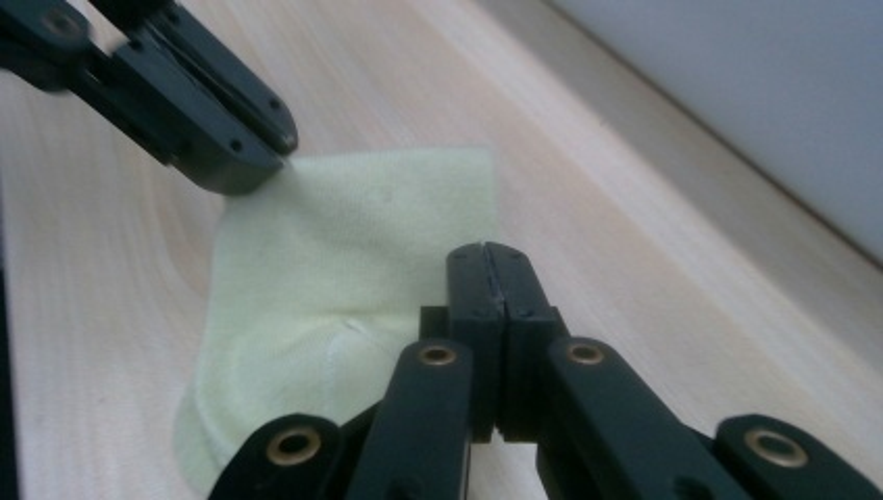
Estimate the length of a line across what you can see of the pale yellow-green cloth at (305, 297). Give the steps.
Real span ≈ 10.2 cm
Opposite edges: (183, 470), (410, 150)
Span in pixels = √((410 - 183)² + (470 - 150)²) = 392 px
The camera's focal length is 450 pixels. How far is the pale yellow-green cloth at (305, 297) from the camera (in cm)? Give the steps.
Distance = focal length · real span / span in pixels = 450 · 10.2 / 392 = 11.7 cm
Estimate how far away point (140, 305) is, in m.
0.14
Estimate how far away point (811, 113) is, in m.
0.13
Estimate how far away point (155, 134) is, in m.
0.10
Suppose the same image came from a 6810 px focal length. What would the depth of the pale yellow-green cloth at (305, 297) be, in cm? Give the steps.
Distance = focal length · real span / span in pixels = 6810 · 10.2 / 392 = 177.2 cm
